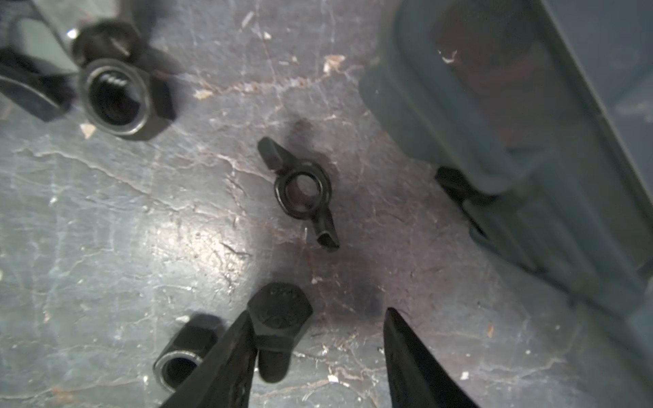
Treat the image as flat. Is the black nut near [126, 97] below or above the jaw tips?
The black nut near [126, 97] appears above the jaw tips in the image.
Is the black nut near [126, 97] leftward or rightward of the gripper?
Pretty sure it's left.
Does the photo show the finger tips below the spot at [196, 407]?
No.
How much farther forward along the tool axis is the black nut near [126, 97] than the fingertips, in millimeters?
Around 16 mm forward.
